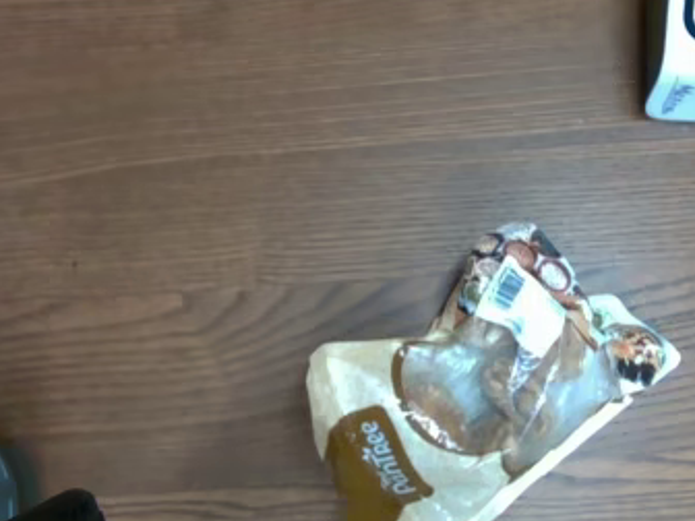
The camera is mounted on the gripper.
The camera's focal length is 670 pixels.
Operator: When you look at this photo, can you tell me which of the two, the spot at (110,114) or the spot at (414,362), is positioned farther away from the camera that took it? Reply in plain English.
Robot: The spot at (110,114) is the farther one.
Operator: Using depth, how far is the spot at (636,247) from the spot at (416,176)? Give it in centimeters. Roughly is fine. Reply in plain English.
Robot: Just about 15cm.
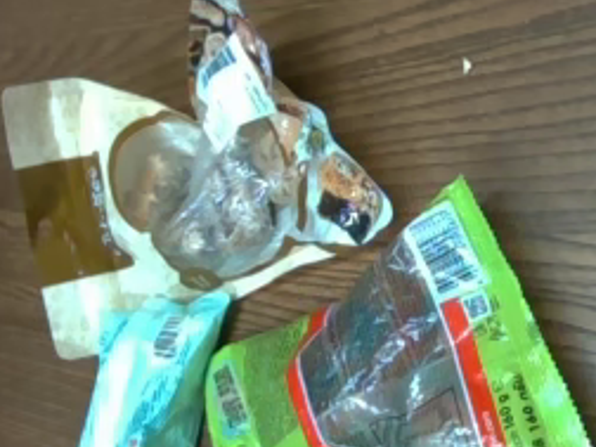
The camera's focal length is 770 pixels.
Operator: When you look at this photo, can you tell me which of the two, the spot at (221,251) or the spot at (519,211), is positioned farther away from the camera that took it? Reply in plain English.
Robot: The spot at (221,251) is the farther one.
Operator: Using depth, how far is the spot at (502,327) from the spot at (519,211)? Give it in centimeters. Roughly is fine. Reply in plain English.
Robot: Just about 6cm.
